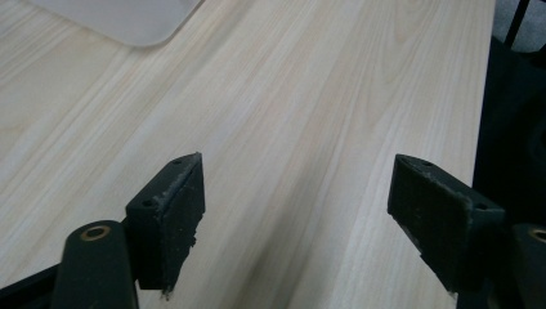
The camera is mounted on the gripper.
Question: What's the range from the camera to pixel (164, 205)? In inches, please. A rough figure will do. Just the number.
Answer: 3

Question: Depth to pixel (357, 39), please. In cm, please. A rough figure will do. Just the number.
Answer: 21

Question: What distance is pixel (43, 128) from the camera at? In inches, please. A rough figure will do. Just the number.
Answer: 6

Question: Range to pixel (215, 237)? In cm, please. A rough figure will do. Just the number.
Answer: 14

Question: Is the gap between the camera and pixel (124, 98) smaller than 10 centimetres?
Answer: No

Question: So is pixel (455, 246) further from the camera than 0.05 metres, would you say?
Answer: Yes

